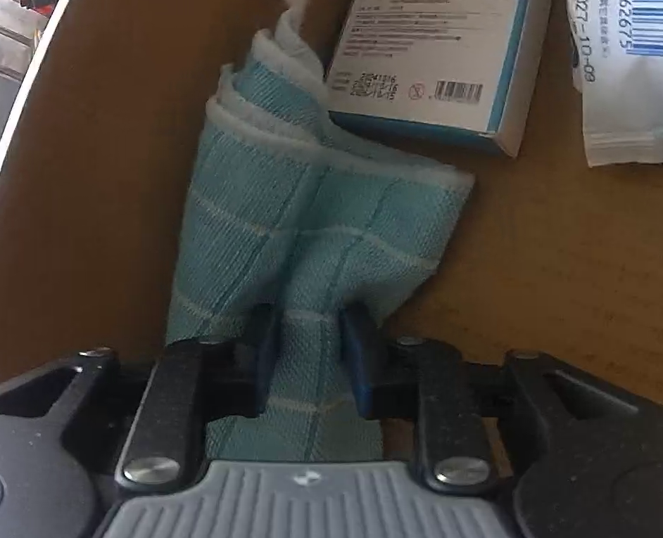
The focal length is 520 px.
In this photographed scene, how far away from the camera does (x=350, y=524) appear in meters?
0.055

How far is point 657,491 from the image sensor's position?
0.054 meters

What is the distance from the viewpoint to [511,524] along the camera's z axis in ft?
0.181

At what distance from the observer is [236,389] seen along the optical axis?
0.291 feet

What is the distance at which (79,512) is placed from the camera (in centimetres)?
5.3

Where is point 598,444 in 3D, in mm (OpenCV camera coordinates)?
(37, 26, 64)

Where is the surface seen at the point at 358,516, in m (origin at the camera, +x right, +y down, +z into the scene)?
(0.003, 0.029, 0.057)

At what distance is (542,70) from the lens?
145mm

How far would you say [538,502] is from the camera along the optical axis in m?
0.056

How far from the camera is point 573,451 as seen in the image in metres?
0.064

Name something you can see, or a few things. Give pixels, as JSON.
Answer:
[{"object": "light blue checked cloth", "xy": [300, 214]}, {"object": "cardboard box", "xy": [131, 45]}]
